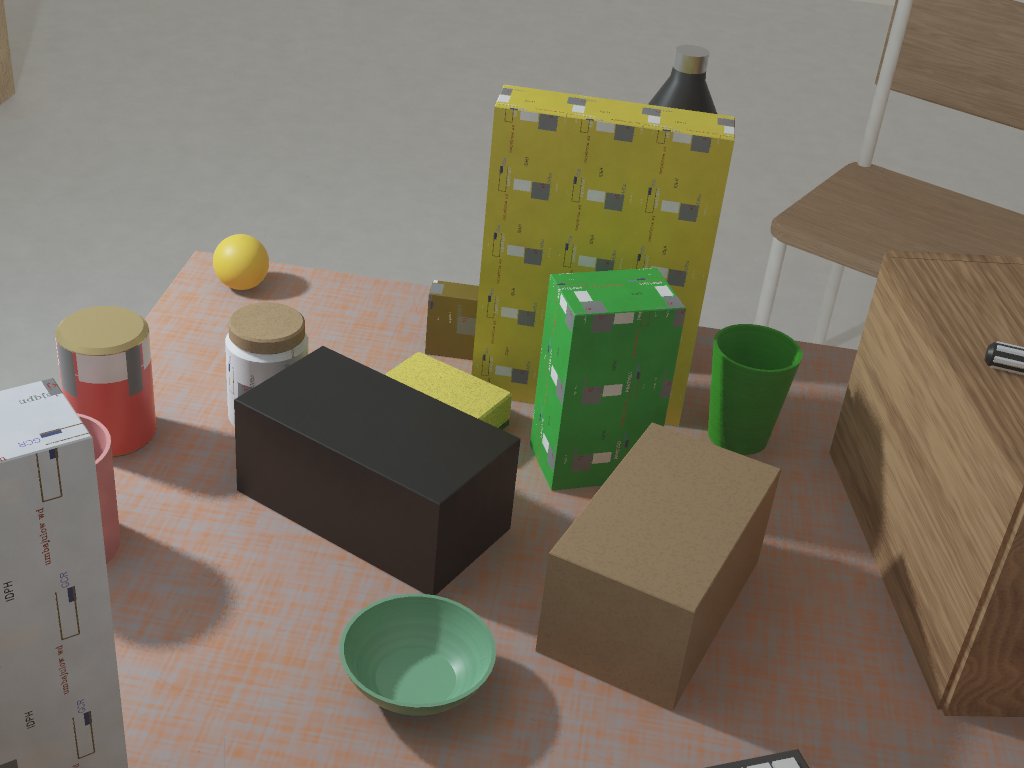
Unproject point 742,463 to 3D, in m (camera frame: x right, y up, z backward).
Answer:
(0.179, -0.062, -1.034)

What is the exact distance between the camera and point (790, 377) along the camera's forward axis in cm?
116.3

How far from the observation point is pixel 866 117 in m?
4.222

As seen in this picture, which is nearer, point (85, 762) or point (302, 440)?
point (85, 762)

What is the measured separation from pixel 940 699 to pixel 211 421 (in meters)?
0.647

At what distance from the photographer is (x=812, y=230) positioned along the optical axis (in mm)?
2469

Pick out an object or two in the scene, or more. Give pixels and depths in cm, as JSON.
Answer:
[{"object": "ball", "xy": [241, 262], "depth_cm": 133.5}]

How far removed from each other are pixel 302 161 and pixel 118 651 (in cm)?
277.2

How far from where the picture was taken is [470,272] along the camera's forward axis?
3.162 m

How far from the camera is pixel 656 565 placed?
0.925m

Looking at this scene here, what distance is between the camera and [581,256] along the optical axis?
1.155 meters

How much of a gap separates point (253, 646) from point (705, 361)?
57.6cm

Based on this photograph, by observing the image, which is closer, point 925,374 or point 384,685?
point 384,685

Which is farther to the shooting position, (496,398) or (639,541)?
(496,398)

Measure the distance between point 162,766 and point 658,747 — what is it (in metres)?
0.332

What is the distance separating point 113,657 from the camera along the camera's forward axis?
741 millimetres

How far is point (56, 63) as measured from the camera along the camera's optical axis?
4000mm

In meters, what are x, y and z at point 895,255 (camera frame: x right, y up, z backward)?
(0.319, 0.107, -1.107)
